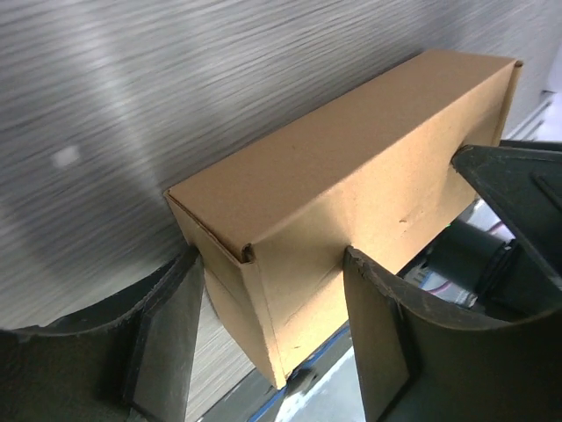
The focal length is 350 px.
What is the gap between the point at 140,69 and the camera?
0.337ft

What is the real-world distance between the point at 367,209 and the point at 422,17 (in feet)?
0.405

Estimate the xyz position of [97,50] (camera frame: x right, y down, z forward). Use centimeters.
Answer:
(-5.0, -4.4, 9.3)

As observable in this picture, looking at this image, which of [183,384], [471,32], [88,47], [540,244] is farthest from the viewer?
[471,32]

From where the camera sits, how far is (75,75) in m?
0.093

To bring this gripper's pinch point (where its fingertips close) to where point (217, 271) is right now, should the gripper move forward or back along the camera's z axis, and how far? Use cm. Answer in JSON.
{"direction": "back", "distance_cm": 1.9}

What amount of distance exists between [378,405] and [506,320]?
0.253m

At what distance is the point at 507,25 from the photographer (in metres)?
0.271

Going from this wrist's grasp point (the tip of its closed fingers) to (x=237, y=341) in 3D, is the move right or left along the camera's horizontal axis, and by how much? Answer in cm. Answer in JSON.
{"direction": "left", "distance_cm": 1.9}

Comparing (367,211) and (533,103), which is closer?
(367,211)

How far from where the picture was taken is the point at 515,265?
29.9cm

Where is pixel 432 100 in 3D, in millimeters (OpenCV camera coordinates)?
(69, -51, 156)

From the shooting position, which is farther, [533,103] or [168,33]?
[533,103]

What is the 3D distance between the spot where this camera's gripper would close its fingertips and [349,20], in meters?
0.109

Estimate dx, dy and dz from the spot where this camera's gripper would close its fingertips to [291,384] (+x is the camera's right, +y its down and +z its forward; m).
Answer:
(0.011, 0.126, 0.139)

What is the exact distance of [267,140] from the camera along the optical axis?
0.147 metres

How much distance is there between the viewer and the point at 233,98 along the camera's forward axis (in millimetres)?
129

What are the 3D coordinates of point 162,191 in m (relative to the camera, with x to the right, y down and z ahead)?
(-0.044, -0.008, 0.127)

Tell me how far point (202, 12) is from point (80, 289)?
103 millimetres

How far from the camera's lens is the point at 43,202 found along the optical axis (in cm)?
10.1

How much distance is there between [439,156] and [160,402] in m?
0.155

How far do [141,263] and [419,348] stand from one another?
106 mm

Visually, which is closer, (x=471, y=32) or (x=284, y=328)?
(x=284, y=328)

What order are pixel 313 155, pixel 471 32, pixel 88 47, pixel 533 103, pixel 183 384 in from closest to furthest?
pixel 88 47
pixel 183 384
pixel 313 155
pixel 471 32
pixel 533 103

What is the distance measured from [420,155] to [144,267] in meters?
0.127

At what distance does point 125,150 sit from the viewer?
111 mm

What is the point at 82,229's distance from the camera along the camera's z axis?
4.44 inches
